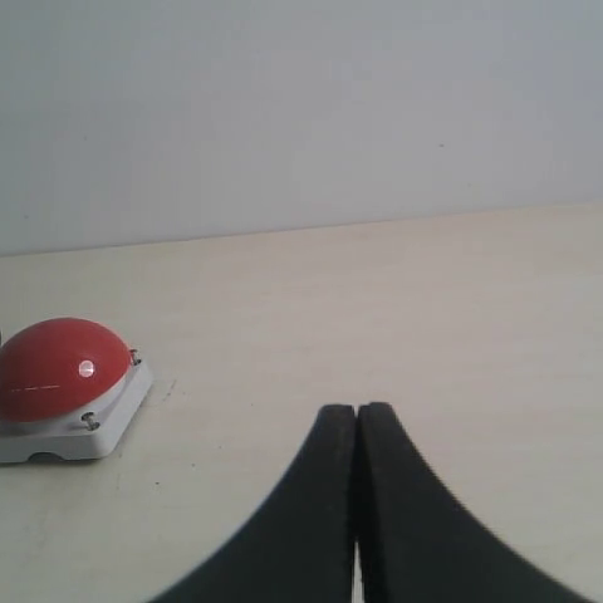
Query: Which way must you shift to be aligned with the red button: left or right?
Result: left
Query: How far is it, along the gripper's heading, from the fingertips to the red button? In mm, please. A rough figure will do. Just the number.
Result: 248
